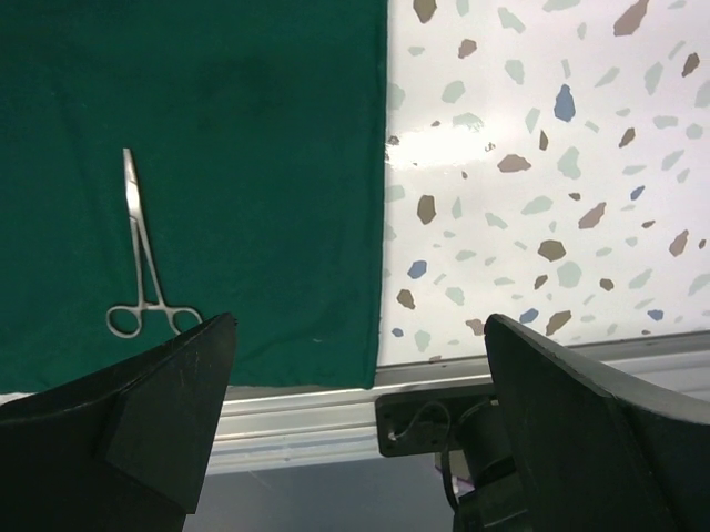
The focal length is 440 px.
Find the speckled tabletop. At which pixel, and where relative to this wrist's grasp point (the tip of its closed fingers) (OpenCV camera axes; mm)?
[533, 166], offset (110, -86, 129)

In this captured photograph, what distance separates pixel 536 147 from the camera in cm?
27.2

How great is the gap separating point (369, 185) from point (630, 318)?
240 mm

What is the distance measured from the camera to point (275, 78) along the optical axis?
24.1 centimetres

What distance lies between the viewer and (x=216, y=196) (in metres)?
0.27

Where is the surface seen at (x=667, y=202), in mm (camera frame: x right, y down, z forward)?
(208, -49, 296)

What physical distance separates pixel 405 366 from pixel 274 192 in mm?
176

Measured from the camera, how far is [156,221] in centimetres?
27.9

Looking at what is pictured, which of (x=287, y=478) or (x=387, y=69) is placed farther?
(x=287, y=478)

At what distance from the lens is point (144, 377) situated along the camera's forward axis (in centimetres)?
8.9

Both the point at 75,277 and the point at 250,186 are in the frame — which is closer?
the point at 250,186

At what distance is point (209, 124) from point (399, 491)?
1.238 feet

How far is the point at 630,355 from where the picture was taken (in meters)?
0.36

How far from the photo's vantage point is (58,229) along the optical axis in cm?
27.8

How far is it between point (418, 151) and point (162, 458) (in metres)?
0.22

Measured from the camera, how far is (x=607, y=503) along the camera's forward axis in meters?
0.08

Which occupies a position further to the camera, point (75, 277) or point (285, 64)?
point (75, 277)

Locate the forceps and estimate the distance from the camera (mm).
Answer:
(139, 262), 292 mm

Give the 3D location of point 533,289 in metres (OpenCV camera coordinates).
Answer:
(0.127, 0.013, 0.326)
